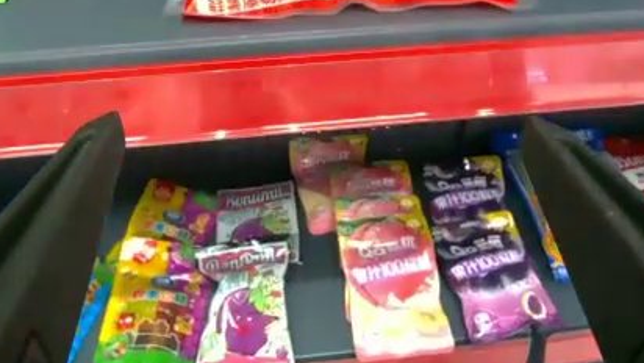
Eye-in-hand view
- Can you tell me whether point (247, 60) or point (352, 280) is closer to the camera? Answer in JSON.
- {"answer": "point (247, 60)"}
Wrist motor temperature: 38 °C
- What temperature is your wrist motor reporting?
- 38 °C
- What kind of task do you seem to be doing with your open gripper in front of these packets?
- picking
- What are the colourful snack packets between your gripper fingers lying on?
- shelf
- I'm wondering how far the matt grey shelf near (100, 7) is from point (471, 77). I need it in centimetres. Answer in JSON.
- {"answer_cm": 20.4}
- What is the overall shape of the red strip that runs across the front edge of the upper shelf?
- long and straight
- Which of point (624, 346) and point (471, 77) is at the greater distance from the camera? Answer in JSON.
- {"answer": "point (471, 77)"}
- What's the camera's distance to the matt grey shelf near (100, 7) in centimetres? Answer in JSON.
- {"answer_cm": 27.4}
